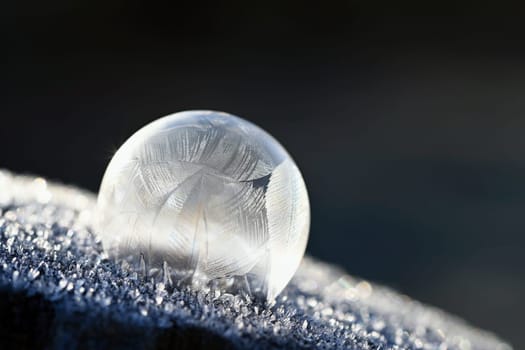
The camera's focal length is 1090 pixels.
The transparent sphere less wide than 0.016 m?
Options: No | Yes

No

